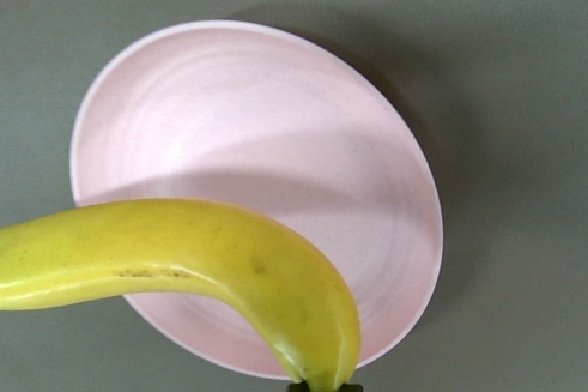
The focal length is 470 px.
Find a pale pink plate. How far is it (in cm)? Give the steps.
Position in the image: (230, 112)
Endpoints: (103, 71), (439, 262)
Span in the image = sqrt((439 - 103)^2 + (262 - 71)^2) = 386 px
True span: about 18.0 cm
Distance = focal length * true span / span in the image = 470 * 18.0 / 386 = 21.9 cm
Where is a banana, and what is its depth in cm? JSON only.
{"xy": [223, 251], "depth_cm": 15.4}
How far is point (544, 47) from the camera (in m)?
0.19
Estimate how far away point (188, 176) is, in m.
0.25
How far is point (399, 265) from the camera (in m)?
0.25
